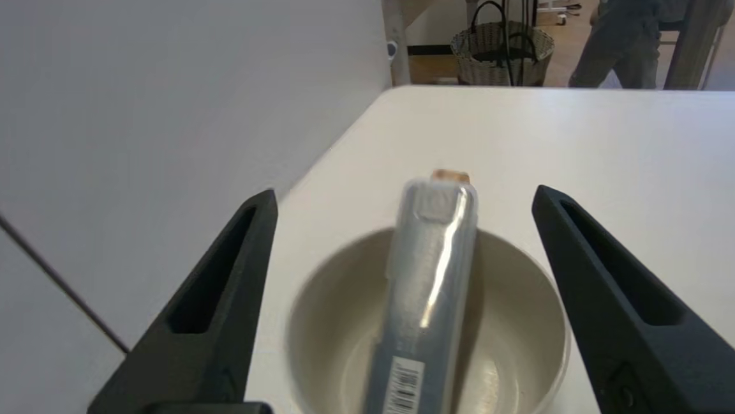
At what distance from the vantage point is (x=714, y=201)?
0.893 feet

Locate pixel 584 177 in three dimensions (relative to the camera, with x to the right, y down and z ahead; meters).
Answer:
(0.167, -0.022, 0.314)

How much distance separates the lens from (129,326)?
24.5cm

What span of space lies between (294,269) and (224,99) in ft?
0.416

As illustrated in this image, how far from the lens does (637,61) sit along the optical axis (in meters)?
1.259

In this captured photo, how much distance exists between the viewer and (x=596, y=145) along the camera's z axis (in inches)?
13.35

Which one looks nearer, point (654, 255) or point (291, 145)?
point (654, 255)

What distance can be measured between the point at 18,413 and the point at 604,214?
364 millimetres

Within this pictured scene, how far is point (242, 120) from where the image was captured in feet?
0.962

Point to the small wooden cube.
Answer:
[451,175]

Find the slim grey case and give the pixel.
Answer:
(427, 285)

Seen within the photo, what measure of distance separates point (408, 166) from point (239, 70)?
16.3 centimetres

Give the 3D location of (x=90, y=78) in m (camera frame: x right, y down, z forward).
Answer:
(-0.135, -0.063, 0.200)

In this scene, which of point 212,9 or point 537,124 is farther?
point 537,124

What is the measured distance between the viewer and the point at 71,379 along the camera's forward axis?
22.7 centimetres

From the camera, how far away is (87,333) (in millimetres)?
228

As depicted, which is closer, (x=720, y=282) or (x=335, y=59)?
(x=720, y=282)

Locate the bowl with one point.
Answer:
[538,369]

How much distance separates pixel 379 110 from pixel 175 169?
255 mm

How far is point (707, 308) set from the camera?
0.718ft
